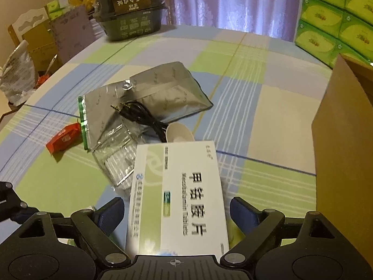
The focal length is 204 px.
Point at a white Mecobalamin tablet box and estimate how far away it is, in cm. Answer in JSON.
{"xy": [178, 194], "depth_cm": 13.1}
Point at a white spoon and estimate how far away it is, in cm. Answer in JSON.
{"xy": [178, 131], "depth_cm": 25.4}
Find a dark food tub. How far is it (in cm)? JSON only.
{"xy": [129, 8], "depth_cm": 43.7}
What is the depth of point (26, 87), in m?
0.862
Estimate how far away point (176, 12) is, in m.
1.203
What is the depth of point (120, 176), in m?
0.239
